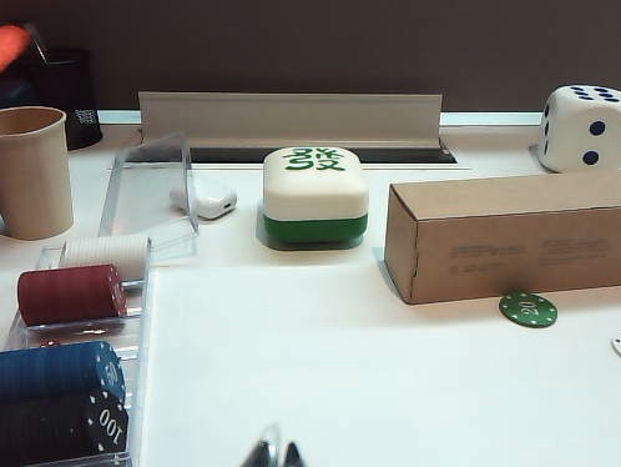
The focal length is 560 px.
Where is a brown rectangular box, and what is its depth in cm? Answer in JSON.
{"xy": [464, 237], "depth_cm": 38.3}
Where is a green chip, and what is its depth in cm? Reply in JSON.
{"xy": [525, 309], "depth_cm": 39.6}
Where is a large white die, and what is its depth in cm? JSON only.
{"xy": [589, 124], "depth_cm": 58.5}
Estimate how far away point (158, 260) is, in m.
0.448
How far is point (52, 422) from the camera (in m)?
0.251
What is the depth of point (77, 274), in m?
0.353
